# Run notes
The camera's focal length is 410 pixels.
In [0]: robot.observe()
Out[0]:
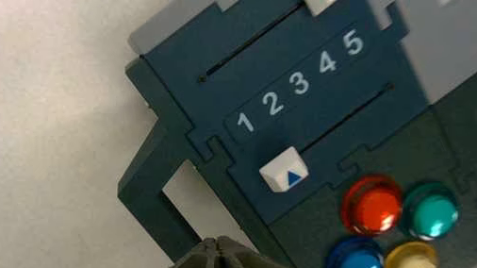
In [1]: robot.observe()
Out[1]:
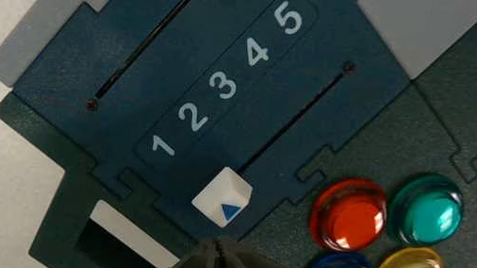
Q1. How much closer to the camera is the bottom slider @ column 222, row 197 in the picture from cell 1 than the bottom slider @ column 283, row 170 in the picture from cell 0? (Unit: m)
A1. 0.040 m

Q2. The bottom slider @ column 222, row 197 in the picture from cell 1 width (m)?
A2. 0.019 m

